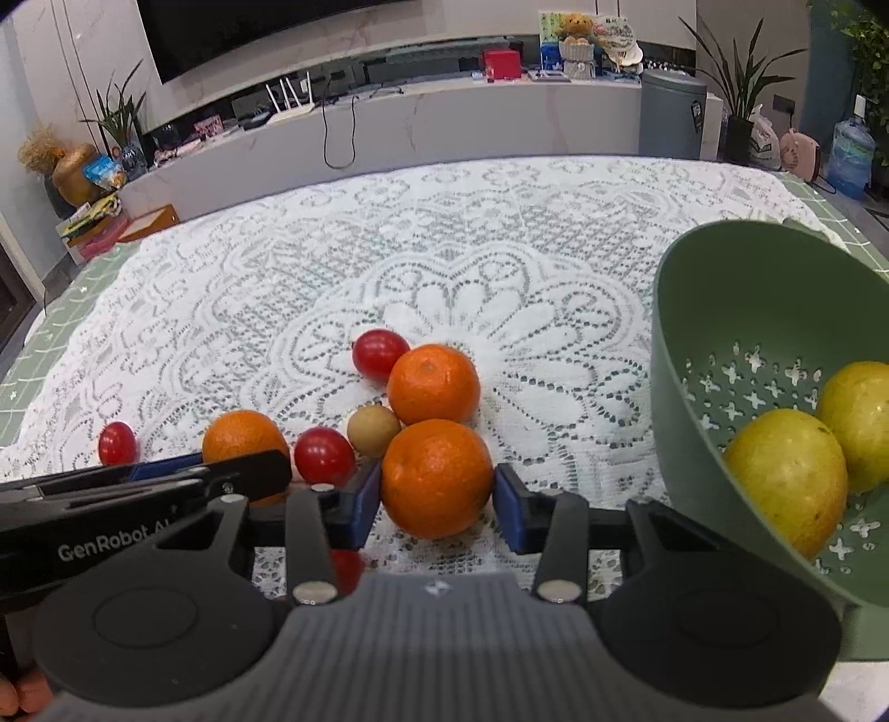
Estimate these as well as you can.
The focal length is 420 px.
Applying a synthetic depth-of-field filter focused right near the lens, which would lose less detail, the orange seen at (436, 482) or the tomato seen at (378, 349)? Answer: the orange
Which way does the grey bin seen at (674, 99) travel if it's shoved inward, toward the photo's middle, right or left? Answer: left
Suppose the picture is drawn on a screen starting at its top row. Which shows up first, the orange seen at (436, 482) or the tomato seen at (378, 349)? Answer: the tomato
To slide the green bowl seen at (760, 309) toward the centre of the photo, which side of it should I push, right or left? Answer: right
